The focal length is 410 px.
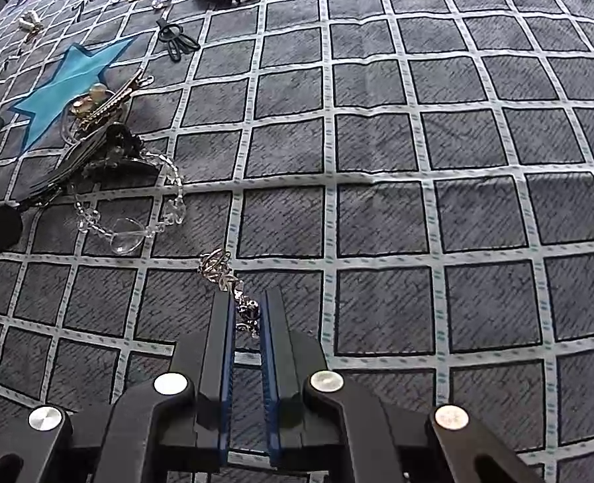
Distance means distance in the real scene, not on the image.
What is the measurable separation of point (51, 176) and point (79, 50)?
0.147 meters

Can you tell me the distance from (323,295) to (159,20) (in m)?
0.240

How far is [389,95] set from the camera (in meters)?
0.192

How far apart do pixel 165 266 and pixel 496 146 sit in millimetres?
161

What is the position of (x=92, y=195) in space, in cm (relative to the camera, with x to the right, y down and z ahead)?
(-11.3, -2.4, 20.5)

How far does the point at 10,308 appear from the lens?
184 millimetres

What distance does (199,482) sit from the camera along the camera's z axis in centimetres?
13.2

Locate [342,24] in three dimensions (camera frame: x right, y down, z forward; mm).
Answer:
(31, -131, 224)

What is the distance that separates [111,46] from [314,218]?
0.764 ft

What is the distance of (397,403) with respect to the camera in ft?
0.438

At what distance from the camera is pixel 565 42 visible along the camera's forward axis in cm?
18.6

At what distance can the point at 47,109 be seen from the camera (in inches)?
10.21

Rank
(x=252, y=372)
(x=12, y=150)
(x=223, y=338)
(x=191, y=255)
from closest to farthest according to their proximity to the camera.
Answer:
(x=223, y=338) → (x=252, y=372) → (x=191, y=255) → (x=12, y=150)

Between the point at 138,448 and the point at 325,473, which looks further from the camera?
the point at 325,473

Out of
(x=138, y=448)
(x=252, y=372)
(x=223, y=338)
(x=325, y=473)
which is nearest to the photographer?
(x=138, y=448)

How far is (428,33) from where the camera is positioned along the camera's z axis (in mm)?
207

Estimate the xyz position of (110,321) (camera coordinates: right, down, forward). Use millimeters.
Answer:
(-83, 38, 169)

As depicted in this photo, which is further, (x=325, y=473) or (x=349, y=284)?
(x=349, y=284)

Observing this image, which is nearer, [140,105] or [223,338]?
[223,338]

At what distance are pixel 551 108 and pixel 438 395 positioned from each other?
0.484 ft

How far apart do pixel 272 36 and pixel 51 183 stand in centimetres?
16.6

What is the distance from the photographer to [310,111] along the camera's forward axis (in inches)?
7.77

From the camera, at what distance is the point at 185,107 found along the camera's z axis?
221 mm
